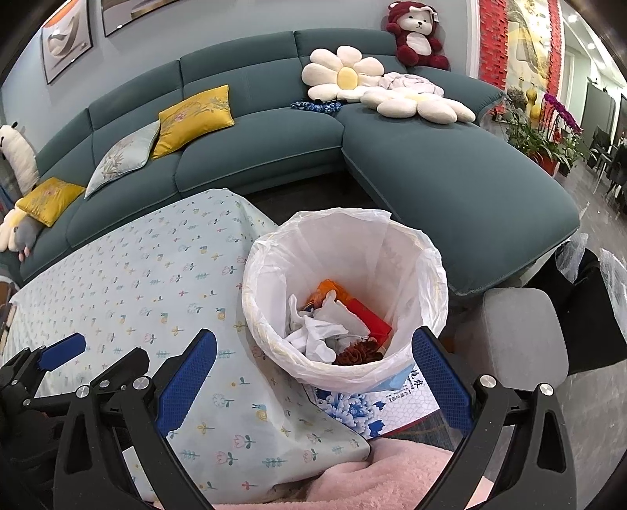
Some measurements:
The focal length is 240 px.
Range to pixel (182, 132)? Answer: about 85.8 centimeters
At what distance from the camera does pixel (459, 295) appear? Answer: about 44.4 centimeters
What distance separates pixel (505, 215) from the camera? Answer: about 43.8 centimeters
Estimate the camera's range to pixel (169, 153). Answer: about 88.4 centimeters
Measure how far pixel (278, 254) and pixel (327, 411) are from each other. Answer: about 30.8 centimeters
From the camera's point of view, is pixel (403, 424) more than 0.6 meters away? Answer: no
